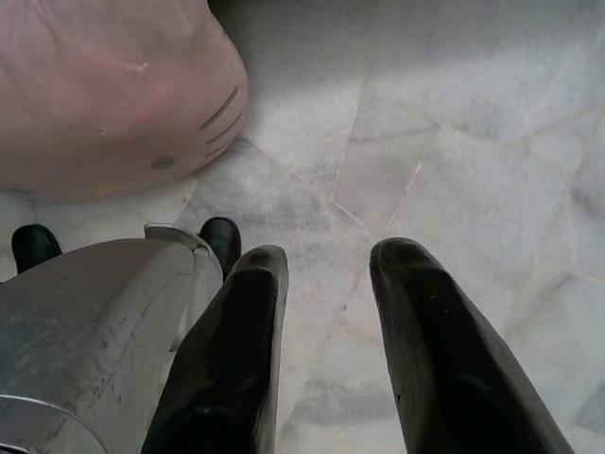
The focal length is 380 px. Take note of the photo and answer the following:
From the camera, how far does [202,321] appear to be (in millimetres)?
67

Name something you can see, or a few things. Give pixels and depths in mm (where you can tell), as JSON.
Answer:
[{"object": "silver limb", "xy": [95, 331]}, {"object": "floor", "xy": [455, 131], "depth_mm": 608}]

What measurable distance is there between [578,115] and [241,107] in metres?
0.542

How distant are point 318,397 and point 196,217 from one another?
37.2 cm

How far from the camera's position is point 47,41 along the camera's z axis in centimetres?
29.2

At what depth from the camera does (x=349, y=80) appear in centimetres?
59.5

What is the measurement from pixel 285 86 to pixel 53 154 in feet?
1.144

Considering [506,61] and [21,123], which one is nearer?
[21,123]

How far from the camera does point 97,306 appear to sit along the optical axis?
0.454 ft

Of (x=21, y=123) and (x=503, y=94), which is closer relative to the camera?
(x=21, y=123)

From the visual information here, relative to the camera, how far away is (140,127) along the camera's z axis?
1.192 ft

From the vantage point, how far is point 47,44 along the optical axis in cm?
29.4

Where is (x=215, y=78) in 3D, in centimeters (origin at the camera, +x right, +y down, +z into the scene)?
(-8.9, -14.9, 39.4)

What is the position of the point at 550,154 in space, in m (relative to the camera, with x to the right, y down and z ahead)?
(0.411, -0.110, 0.617)

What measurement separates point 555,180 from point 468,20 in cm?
29.6

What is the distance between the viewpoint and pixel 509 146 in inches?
24.17

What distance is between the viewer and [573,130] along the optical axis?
2.010 feet
